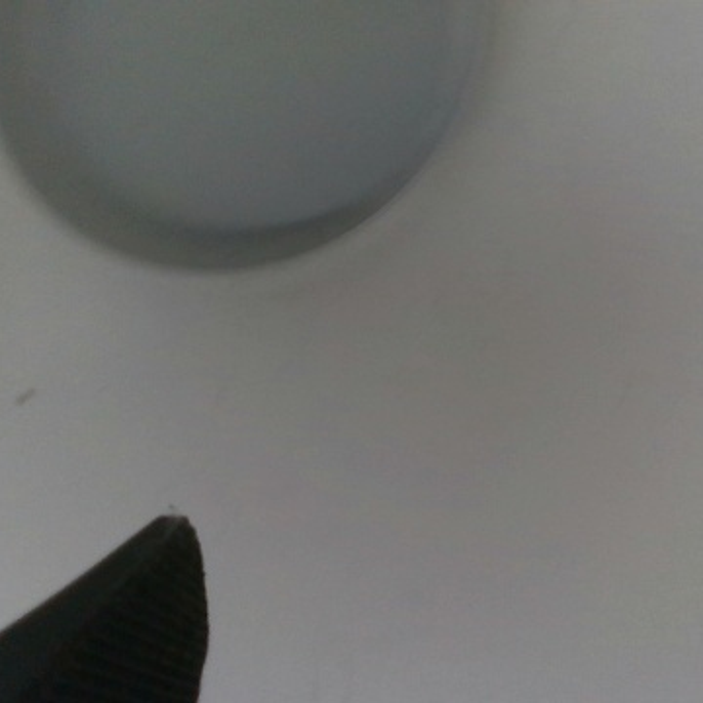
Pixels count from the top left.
To grasp the grey bowl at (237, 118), the jaws have to slide left.
In the wrist camera image, the vertical offset of the grey bowl from the gripper's pointing line is 42 millimeters up.
In the pointing direction, the distance still to close between the jaws and the grey bowl is 234 millimeters.
